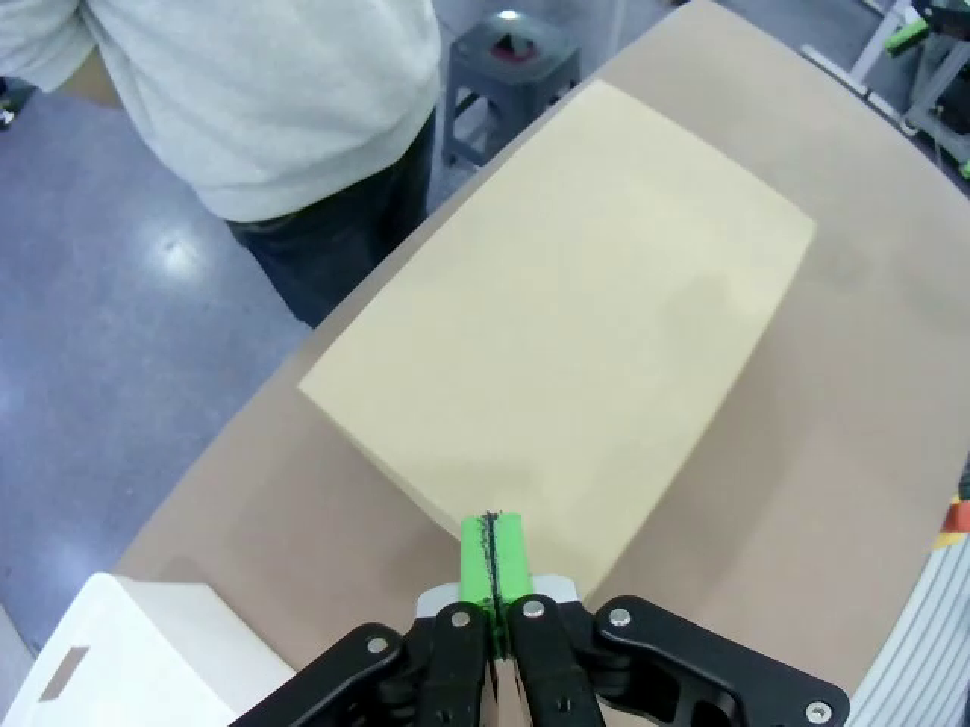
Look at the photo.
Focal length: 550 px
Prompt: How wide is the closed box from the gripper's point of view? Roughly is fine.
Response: roughly 21 cm

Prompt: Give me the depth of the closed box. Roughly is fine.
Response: roughly 34 cm

